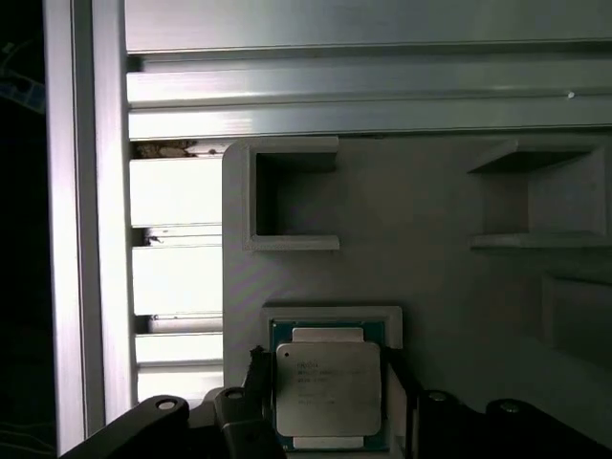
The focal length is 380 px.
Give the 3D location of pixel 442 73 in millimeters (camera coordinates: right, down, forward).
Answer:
(64, -76, 174)

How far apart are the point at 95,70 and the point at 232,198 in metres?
0.090

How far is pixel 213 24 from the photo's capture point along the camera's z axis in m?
0.174

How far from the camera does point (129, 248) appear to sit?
174mm

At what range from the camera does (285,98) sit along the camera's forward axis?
174mm

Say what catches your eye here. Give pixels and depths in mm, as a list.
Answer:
- grey holder block (421, 278): 166 mm
- cpu (327, 393): 152 mm

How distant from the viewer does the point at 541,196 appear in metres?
0.156

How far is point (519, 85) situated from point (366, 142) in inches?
3.06

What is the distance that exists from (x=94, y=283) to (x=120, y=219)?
3.2 cm

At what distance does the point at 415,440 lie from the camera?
10.4cm

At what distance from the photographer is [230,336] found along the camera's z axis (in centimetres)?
16.5

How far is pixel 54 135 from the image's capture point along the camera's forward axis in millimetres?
172

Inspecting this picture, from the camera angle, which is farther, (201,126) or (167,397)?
(201,126)

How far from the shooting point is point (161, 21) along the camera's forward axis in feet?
0.570

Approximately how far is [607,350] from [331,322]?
10.1 centimetres

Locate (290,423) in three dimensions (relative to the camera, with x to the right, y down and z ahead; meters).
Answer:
(-0.006, 0.075, 0.152)

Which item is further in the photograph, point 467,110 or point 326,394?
point 467,110

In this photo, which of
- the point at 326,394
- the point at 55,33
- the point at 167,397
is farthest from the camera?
the point at 55,33
